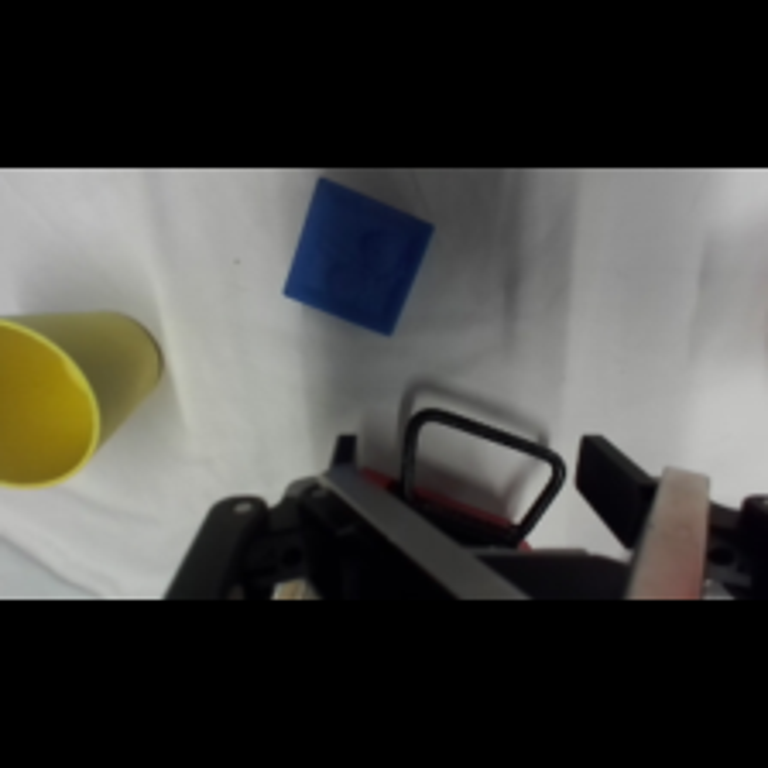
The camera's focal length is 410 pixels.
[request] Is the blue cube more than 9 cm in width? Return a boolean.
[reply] false
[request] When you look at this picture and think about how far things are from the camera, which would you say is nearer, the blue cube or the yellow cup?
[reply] the blue cube
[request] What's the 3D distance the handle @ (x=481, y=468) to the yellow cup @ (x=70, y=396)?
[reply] 26.5 cm
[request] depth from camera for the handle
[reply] 28.6 cm
